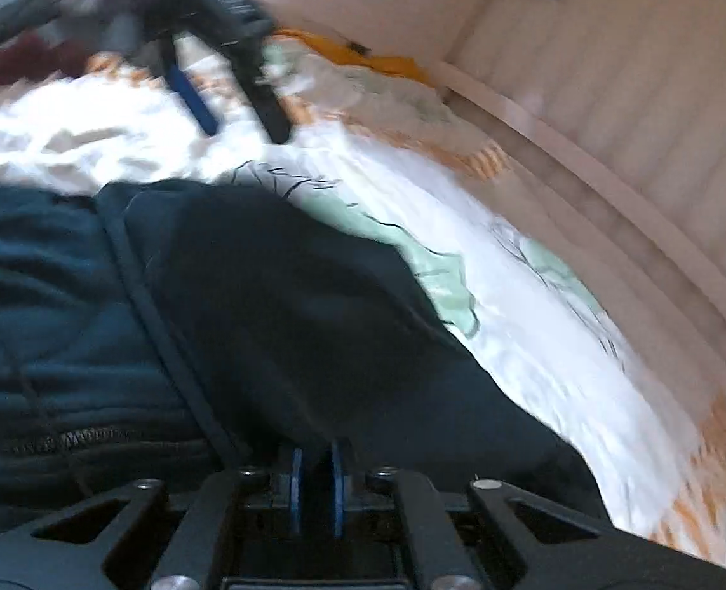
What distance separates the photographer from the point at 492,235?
2.649ft

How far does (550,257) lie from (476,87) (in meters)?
0.760

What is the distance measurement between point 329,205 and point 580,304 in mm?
456

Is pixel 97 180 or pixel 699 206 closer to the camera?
pixel 97 180

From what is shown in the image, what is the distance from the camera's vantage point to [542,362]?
503 millimetres

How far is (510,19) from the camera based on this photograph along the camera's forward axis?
1.293 meters

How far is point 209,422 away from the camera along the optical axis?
203 mm

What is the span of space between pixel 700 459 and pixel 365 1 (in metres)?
1.358

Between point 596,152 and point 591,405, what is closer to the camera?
point 591,405

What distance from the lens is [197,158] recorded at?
0.433 m

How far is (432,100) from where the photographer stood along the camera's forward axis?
133.4cm

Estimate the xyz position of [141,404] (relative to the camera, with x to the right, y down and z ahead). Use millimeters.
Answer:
(-99, 48, 192)

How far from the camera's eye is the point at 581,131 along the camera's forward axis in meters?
1.169

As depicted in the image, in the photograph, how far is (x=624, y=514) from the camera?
0.339m

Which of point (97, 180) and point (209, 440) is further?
point (97, 180)

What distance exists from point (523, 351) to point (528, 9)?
127.6 cm

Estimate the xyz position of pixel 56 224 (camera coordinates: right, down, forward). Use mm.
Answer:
(-192, -49, 254)
